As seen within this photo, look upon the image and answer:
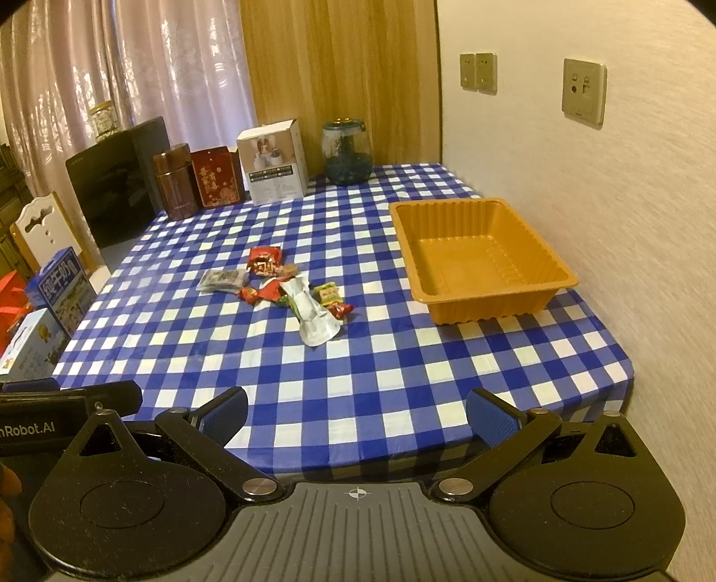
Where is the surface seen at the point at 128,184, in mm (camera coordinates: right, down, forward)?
(-760, -417, 869)

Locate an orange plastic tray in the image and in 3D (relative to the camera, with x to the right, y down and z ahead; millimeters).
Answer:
[479, 258], at (201, -83, 520)

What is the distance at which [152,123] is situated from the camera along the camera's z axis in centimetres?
89.6

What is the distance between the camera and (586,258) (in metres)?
0.400

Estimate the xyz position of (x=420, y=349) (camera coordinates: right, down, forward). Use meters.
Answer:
(0.075, 0.047, 0.387)

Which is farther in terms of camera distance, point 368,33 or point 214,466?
point 368,33

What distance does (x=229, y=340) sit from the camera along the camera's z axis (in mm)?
433

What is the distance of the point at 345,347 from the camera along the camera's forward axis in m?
0.403

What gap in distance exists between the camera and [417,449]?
29.1cm

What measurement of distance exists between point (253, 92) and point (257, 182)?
0.266 meters

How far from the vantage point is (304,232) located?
651 millimetres

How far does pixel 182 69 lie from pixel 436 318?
1.780 meters

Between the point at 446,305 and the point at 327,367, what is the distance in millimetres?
155

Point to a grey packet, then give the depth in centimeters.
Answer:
[222,280], 51.7 centimeters

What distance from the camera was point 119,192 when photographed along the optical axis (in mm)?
878

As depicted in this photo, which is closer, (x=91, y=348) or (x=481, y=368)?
(x=481, y=368)

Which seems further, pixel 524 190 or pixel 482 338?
pixel 524 190

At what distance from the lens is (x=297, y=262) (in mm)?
567

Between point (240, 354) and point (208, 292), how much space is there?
0.176 m
